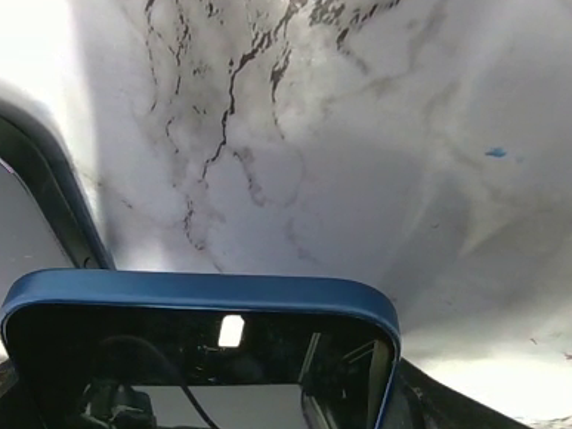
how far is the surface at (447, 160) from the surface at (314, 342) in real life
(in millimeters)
39 mm

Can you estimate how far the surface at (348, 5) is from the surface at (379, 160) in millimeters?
27 mm

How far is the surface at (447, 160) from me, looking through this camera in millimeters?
92 mm

